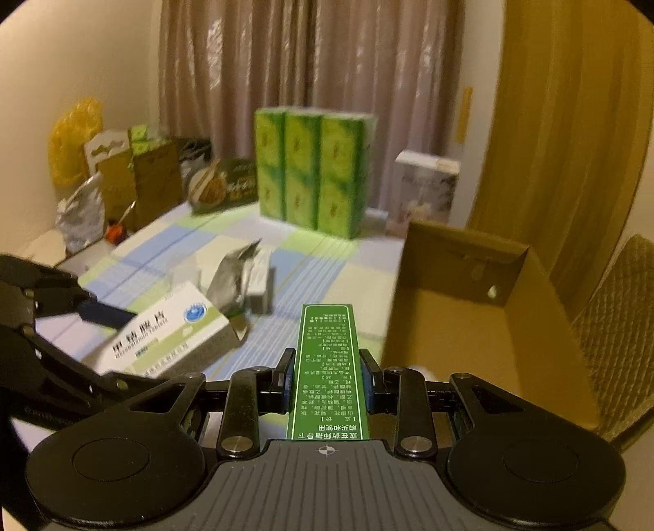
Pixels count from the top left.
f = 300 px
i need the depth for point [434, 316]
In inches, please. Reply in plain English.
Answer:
18.2 inches or so.
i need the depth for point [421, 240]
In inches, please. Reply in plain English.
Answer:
18.2 inches or so.
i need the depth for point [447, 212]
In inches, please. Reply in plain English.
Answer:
22.9 inches or so.
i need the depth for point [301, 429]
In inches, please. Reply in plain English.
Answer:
3.6 inches or so.
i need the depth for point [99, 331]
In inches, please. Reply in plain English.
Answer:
15.1 inches or so.
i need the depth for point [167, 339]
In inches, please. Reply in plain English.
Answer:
7.8 inches or so.
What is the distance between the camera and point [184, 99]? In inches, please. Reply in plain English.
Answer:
About 60.9 inches from the camera.
